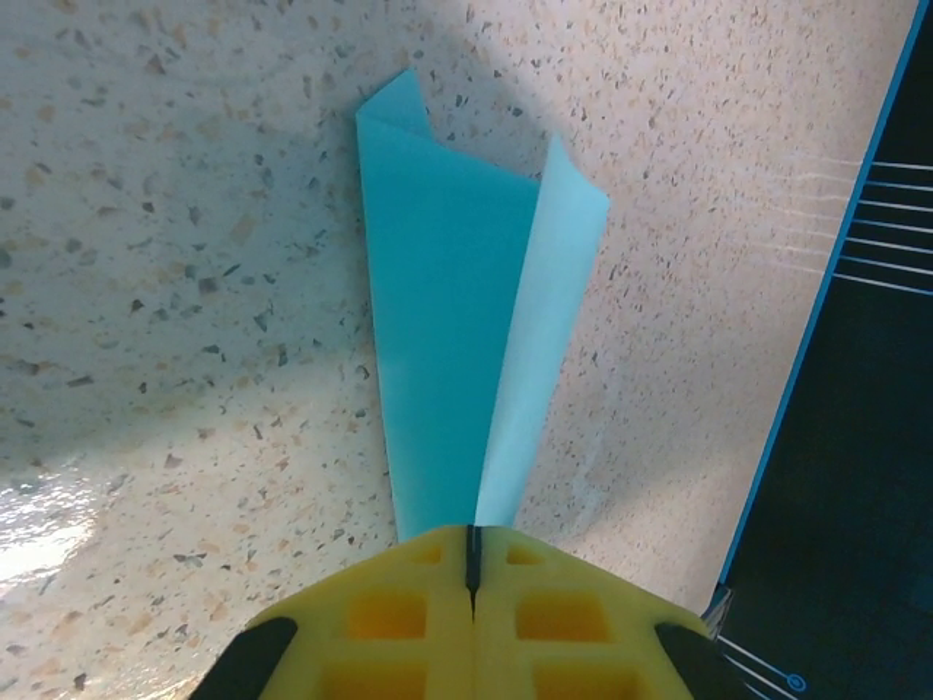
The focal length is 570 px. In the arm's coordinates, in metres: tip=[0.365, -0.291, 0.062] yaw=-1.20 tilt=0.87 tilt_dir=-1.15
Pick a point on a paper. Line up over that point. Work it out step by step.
Paper: pixel (452, 219)
Going straight down, the gripper lands at: (300, 443)
Offset right in the image ≈ 0.044 m
Offset up in the image ≈ 0.042 m
Image right, in the arm's axes = (cos(yaw), sin(yaw)) = (cos(-1.20), sin(-1.20)) = (0.362, -0.932)
Image up, in the arm's axes = (-sin(yaw), cos(yaw)) = (0.932, 0.362)
Move = offset right × image right + offset up × image up = 0.044 × (0.362, -0.932) + 0.042 × (0.932, 0.362) = (0.055, -0.026) m
Goal = tip + move = (0.365, -0.291) + (0.055, -0.026) = (0.420, -0.317) m
Distance to move = √(0.055² + (-0.026)²) = 0.061 m
Lined up already (within 0.02 m)? 0.061 ≥ 0.02, so no
